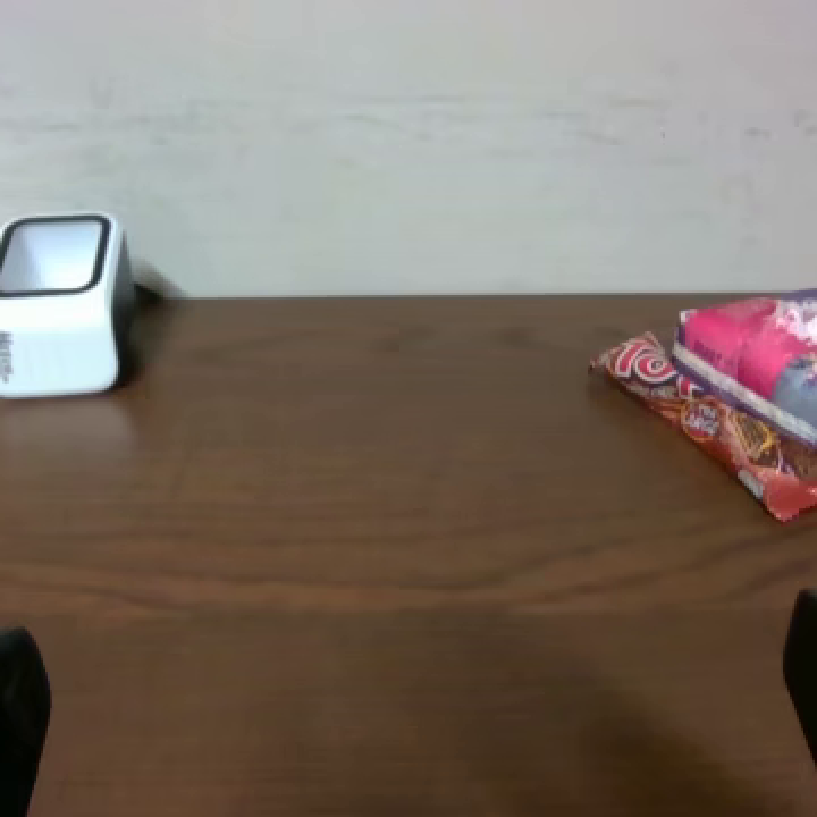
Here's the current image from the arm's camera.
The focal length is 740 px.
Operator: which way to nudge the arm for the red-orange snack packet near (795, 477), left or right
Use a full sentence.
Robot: Compared with the jaws, the red-orange snack packet is off to the right.
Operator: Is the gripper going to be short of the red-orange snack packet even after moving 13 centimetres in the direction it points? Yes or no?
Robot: Yes.
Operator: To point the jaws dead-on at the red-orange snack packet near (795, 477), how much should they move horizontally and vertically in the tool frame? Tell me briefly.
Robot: Shift 20.3 centimetres right and 11.7 centimetres down.
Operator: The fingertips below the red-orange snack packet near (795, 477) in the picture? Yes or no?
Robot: Yes.
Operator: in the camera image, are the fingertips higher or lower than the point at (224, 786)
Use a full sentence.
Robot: The fingertips are higher in the camera image.
